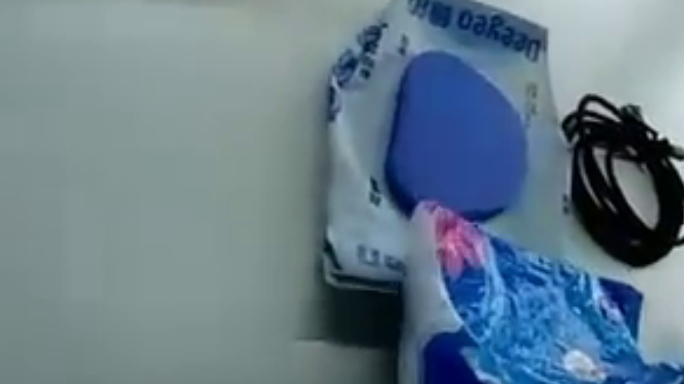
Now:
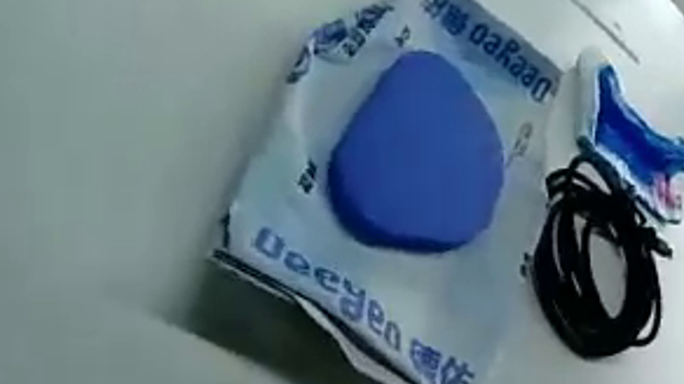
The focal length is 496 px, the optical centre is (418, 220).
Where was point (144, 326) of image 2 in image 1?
[289, 351]
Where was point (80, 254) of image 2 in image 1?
[218, 313]
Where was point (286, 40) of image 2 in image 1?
[309, 81]
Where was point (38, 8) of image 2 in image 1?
[90, 127]
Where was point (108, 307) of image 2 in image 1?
[256, 347]
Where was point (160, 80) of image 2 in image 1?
[224, 153]
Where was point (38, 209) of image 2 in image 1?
[169, 291]
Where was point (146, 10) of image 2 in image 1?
[185, 97]
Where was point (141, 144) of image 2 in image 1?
[231, 210]
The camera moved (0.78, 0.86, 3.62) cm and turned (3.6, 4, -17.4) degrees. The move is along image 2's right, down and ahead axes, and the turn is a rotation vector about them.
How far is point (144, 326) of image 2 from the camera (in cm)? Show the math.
Same point in image 1: (289, 351)
Lens distortion: too large to triangulate
Estimated depth ≈ 12.1 cm
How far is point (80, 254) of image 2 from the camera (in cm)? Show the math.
Same point in image 1: (218, 313)
Lens distortion: too large to triangulate
Estimated depth ≈ 11.7 cm
